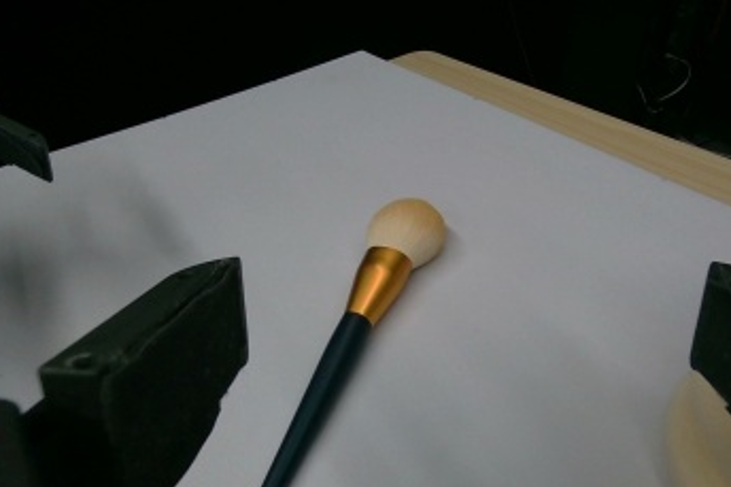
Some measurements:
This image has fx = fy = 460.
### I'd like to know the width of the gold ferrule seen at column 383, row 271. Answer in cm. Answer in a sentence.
The estimated width of the gold ferrule seen at column 383, row 271 is 2.6 cm.

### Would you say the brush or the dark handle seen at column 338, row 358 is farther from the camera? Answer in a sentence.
Seen from the camera, of the brush and the dark handle seen at column 338, row 358 the further one is the brush.

